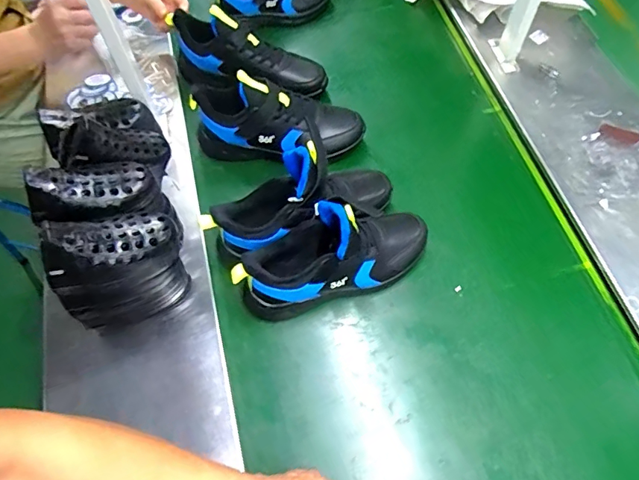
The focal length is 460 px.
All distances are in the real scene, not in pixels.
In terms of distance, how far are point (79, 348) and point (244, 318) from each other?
0.226 m

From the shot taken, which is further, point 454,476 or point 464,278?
point 464,278

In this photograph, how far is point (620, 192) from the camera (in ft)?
2.409

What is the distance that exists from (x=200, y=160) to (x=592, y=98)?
700 mm

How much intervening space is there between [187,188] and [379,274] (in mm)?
392

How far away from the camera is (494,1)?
885mm

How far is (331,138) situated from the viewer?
77.1 cm

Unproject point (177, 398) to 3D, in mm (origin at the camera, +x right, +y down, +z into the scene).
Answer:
(-185, 207, 599)

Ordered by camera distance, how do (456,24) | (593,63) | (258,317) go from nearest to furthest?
(258,317), (593,63), (456,24)

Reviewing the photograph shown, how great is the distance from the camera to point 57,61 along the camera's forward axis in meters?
0.877

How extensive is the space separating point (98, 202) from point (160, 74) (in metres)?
0.449

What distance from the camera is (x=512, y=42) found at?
84.4 centimetres

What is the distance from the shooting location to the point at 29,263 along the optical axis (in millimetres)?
1659

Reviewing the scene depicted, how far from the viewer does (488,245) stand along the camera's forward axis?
2.377ft

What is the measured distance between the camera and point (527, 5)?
2.518ft

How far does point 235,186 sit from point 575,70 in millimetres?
651

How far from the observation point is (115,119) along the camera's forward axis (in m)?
0.677

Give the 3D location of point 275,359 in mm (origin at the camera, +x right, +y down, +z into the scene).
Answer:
(-62, 169, 647)

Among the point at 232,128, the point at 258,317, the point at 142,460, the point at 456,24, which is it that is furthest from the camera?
the point at 456,24

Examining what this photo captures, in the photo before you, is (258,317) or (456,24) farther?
(456,24)

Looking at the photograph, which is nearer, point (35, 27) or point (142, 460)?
point (142, 460)

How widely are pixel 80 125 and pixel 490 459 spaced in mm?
674

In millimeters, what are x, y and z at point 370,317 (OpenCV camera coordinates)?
(77, 116, 680)
